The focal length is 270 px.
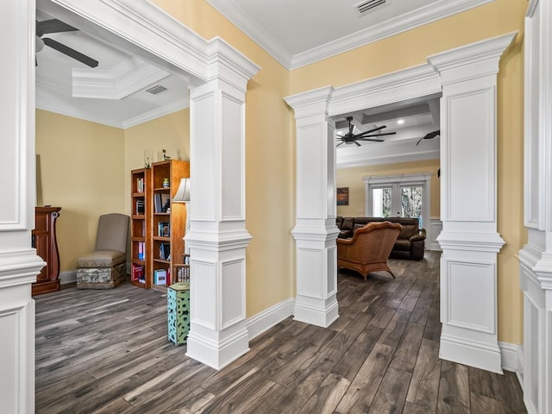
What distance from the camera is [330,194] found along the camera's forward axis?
2982 mm

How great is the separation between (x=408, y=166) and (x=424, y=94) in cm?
656

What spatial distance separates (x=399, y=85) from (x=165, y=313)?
3.46 metres

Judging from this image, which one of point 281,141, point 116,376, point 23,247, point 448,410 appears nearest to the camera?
point 23,247

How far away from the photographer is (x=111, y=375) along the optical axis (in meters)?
1.95

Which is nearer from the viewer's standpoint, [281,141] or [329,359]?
[329,359]

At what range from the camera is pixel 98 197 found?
15.3 ft

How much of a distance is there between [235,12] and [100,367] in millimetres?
3110

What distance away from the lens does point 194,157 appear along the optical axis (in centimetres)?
224

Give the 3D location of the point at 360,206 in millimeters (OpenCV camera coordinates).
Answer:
(2921, -15, 9133)

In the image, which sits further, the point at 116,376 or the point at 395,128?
the point at 395,128

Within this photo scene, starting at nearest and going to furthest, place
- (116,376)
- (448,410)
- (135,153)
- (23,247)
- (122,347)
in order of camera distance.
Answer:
(23,247)
(448,410)
(116,376)
(122,347)
(135,153)

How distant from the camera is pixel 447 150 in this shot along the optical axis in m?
2.16

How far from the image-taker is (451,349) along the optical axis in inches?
83.4

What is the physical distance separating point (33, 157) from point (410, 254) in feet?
22.6

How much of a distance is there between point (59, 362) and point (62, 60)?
3.43 meters

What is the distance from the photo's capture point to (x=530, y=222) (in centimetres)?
158

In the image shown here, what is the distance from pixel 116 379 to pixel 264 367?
1.07 metres

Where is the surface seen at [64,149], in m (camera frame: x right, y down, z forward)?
(-3.40, -0.92, 4.27)

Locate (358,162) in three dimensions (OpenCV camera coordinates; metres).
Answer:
(2.78, -1.50, 8.98)

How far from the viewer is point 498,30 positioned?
2064 mm

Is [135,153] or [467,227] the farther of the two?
[135,153]

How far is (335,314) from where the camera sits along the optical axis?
117 inches
